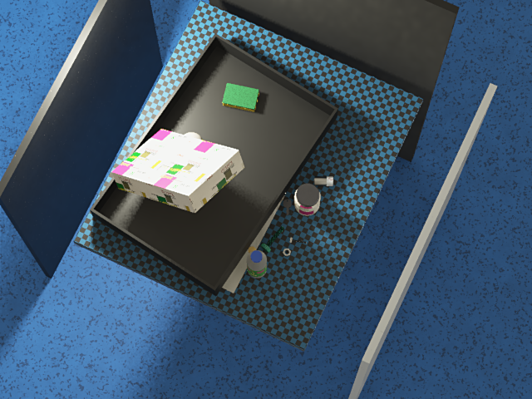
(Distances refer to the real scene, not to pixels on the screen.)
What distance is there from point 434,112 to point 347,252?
1063 millimetres

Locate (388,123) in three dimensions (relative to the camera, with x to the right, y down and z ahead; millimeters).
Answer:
(337, -209, 4169)

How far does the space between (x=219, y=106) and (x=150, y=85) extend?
2.738 ft

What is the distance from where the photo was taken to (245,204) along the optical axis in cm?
410.4

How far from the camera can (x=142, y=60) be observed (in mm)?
4724

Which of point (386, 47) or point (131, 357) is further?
point (131, 357)

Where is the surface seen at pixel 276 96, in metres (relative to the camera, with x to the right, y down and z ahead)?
(0.029, -0.286, 4.188)

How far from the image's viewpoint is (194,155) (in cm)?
395.3

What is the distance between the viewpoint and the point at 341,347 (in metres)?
4.78

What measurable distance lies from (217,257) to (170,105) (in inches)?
17.24

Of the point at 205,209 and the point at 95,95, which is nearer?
the point at 205,209

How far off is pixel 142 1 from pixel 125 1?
18.4cm

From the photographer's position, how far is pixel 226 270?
3.98 metres

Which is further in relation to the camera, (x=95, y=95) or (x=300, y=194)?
(x=95, y=95)

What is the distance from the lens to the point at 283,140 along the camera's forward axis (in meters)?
4.15

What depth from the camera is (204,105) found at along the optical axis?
13.718ft

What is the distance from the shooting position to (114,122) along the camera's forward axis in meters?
4.73

